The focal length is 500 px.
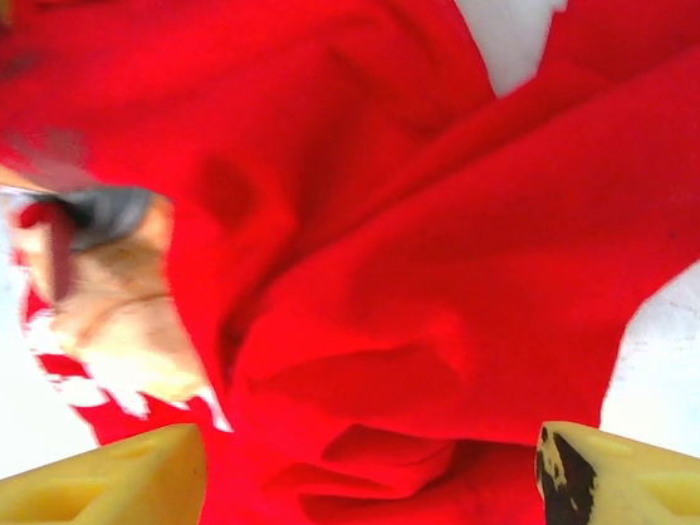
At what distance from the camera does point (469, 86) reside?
0.144 m

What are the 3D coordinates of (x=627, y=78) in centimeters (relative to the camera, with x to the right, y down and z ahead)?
(7.3, -4.8, 12.7)

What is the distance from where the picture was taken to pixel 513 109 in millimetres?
134

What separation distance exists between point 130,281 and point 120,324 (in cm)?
1.4

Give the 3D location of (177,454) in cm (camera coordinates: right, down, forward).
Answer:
(-2.9, 3.2, 8.3)

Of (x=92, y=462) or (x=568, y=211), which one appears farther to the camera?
(x=568, y=211)

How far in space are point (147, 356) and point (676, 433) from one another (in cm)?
16.0

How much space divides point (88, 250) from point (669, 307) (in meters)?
0.178

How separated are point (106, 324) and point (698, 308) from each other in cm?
17.5

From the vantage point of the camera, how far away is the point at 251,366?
131 mm

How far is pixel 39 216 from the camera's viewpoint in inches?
6.26

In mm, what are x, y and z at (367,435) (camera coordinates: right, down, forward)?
(5, 47, 134)

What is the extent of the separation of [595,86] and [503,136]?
27 millimetres

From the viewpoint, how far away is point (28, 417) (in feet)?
0.879

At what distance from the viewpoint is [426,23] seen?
0.142 m

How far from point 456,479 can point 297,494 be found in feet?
0.156

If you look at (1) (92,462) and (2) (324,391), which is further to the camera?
(2) (324,391)

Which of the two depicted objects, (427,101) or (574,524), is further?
(427,101)

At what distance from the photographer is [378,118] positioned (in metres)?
0.146

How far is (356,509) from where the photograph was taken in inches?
5.70

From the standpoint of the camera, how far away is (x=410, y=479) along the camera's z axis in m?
0.137
